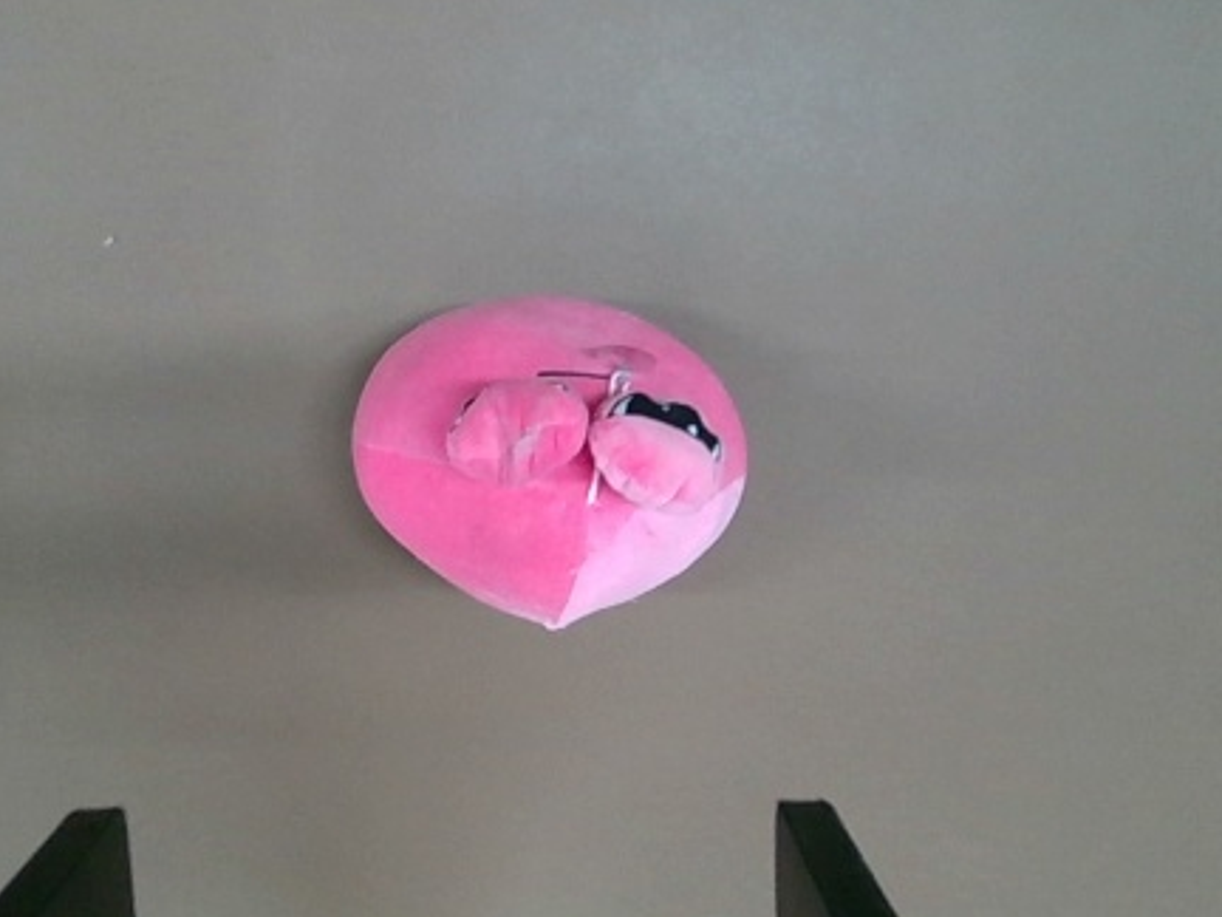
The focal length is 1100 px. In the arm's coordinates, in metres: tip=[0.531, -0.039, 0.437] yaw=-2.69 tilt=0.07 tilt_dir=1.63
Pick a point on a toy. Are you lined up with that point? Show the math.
Toy: pixel (550, 448)
Going straight down, the gripper lands at: (511, 451)
Error right in the picture ≈ 0.015 m
Error up in the picture ≈ 0.001 m
Picture right, in the arm's axes = (cos(yaw), sin(yaw)) = (cos(-2.69), sin(-2.69)) = (-0.900, -0.436)
Picture up, in the arm's axes = (-sin(yaw), cos(yaw)) = (0.436, -0.900)
Move = error right × picture right + error up × picture up = 0.015 × (-0.900, -0.436) + 0.001 × (0.436, -0.900) = (-0.013, -0.007) m
New position = tip + move = (0.531, -0.039) + (-0.013, -0.007) = (0.518, -0.046) m
Distance to move = √((-0.013)² + (-0.007)²) = 0.015 m
Lined up (within 0.02 m)? 0.015 < 0.02, so yes
